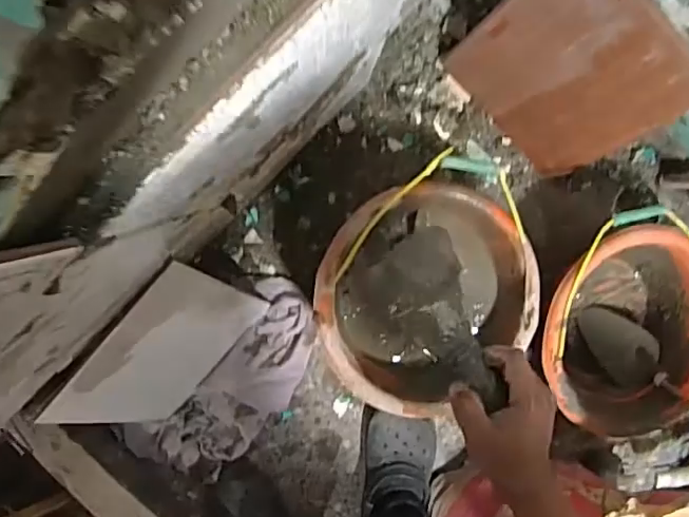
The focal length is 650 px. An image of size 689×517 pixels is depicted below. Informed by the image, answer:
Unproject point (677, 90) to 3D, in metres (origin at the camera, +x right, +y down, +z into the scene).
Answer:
(0.419, -0.191, 0.714)

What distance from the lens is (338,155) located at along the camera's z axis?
3.203ft

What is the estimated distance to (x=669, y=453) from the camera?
1071mm

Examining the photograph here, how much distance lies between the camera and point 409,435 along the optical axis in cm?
99.6

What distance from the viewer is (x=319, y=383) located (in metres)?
1.01

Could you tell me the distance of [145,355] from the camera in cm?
88.5

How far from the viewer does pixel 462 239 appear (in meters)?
0.86

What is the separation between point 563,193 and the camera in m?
1.02

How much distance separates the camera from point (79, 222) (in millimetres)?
276

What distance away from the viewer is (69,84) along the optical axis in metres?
0.19
